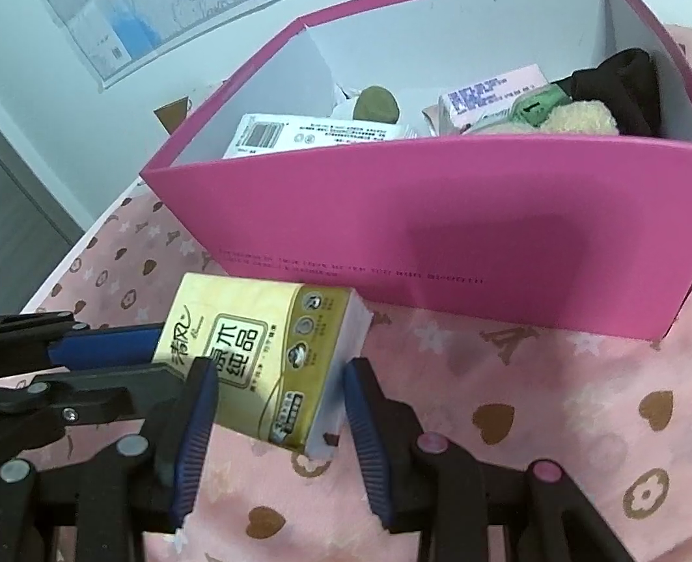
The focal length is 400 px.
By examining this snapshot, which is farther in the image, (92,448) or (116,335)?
(92,448)

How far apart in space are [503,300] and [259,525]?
15.2 cm

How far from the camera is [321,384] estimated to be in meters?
0.11

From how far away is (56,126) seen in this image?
33.65 inches

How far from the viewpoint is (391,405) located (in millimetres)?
97

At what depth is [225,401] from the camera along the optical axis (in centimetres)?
12.1

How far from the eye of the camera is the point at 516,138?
0.11m

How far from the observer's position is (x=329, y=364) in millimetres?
112

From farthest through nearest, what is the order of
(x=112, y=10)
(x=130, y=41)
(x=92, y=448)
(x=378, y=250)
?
(x=130, y=41) > (x=112, y=10) > (x=92, y=448) > (x=378, y=250)

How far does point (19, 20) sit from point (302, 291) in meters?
1.00

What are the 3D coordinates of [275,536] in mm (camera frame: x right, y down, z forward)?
(-27, 116, 152)

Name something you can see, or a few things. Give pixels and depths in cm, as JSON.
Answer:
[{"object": "cream plush toy", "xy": [581, 118], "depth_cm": 13.4}, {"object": "tissue pack", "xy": [270, 364], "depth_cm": 12.0}, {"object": "pink packet", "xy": [489, 97], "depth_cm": 20.9}, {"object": "barcode", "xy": [262, 134], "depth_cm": 23.7}]

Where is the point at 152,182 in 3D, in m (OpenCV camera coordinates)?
(-0.117, -0.061, 0.219)

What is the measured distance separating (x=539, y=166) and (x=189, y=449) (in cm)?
12.2

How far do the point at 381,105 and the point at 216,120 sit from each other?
0.411 feet

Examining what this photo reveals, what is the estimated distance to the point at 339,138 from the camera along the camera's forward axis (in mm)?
217

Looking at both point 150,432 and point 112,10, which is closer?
point 150,432

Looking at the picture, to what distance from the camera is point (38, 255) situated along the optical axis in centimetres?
115.2
